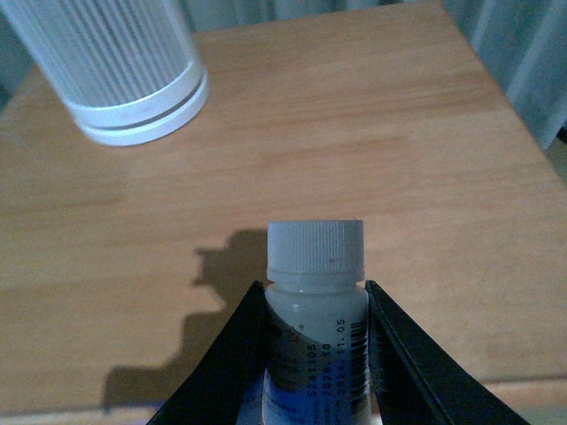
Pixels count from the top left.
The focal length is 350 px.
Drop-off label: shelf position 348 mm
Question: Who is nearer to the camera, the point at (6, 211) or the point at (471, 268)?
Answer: It's the point at (471, 268).

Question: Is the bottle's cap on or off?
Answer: It is on.

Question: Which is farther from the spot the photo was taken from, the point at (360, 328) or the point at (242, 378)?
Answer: The point at (360, 328), it's more distant.

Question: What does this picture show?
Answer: A black gripper is around a clear bottle with a white cap at a wooden surface, with a ribbed white object standing near the back.

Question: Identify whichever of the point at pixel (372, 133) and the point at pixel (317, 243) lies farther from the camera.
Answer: The point at pixel (372, 133), it's more distant.

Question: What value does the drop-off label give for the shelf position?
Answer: The label gives a shelf position of 348 mm.

